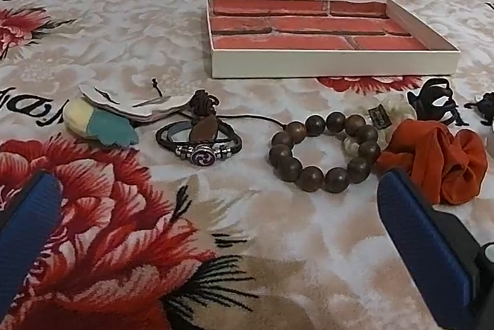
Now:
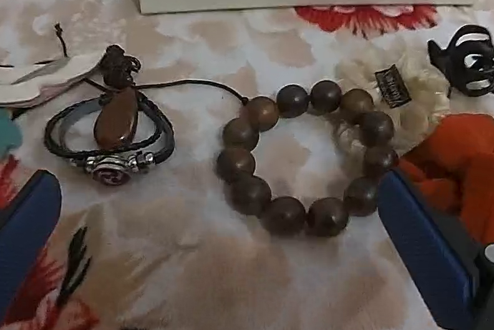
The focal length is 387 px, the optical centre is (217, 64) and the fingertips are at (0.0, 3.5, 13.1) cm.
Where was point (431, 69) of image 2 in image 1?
[406, 105]
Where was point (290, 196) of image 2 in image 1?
[314, 166]
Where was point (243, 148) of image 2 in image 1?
[285, 145]
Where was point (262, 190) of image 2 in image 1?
[297, 165]
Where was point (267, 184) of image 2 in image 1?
[300, 162]
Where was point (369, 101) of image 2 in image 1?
[363, 122]
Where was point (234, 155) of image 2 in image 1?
[279, 148]
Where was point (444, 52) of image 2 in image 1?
[417, 98]
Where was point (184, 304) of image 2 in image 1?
[251, 221]
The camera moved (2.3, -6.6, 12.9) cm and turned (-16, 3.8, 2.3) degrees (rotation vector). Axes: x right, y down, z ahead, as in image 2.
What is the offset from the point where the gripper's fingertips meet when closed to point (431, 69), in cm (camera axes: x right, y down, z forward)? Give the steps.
Same point in image 1: (406, 105)
Lens distortion: large, but it mostly cancels out here
Without the rotation = (406, 105) rotated by (16, -3.8, -2.3) degrees = (376, -11)
Disparity in y = -11 - 69 = -80 px
Pixels from centre = -11 - 64 = -75 px
Depth = (focal length * move down - pixels from centre * move ahead) / disparity = (387 * (-6.6) - (-75) * 12.9) / (-80) = (-2554.2 - (-967.5)) / (-80) = -1586.7 / (-80) = 19.8 cm
Right of the camera: about 12.4 cm
Down from the camera: about 0.3 cm
Offset = (right, down, depth) - fingertips = (12.4, 0.3, 19.8) - (0.0, 3.5, 13.1) = (12.4, -3.2, 6.7) cm
Would closing now pinch that exact spot? no
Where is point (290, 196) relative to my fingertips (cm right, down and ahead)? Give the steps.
Same point in image 1: (314, 166)
Lens distortion: small
Without the rotation = (314, 166) rotated by (16, -3.8, -2.3) degrees = (286, 52)
Disparity in y = 52 - 196 = -144 px
Pixels from centre = 52 - 64 = -12 px
Depth = (focal length * move down - pixels from centre * move ahead) / disparity = (387 * (-6.6) - (-12) * 12.9) / (-144) = (-2554.2 - (-154.8)) / (-144) = -2399.4 / (-144) = 16.7 cm
Right of the camera: about 3.3 cm
Down from the camera: about 6.0 cm
Offset = (right, down, depth) - fingertips = (3.3, 6.0, 16.7) - (0.0, 3.5, 13.1) = (3.3, 2.5, 3.6) cm
Would closing now pinch that exact spot? no
